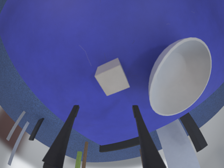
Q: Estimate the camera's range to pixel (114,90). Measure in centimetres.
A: 10.5 centimeters
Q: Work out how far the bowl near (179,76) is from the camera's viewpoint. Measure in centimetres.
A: 12.6 centimeters
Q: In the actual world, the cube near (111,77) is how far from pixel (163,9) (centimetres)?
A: 11.9 centimeters
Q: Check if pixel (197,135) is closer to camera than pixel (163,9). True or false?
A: False
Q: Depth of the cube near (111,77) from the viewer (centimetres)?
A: 9.6 centimeters
